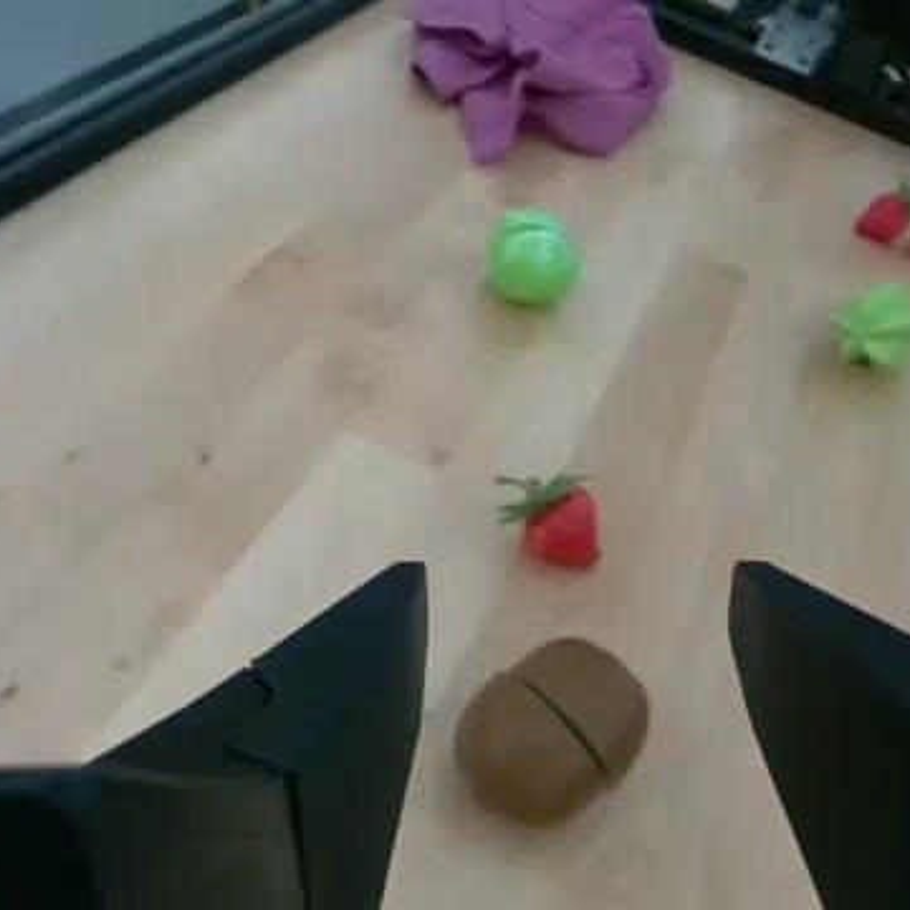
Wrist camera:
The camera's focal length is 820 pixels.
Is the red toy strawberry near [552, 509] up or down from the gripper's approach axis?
Down
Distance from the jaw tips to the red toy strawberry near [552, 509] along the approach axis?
Roughly 21.5 centimetres
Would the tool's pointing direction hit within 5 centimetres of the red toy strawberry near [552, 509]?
No
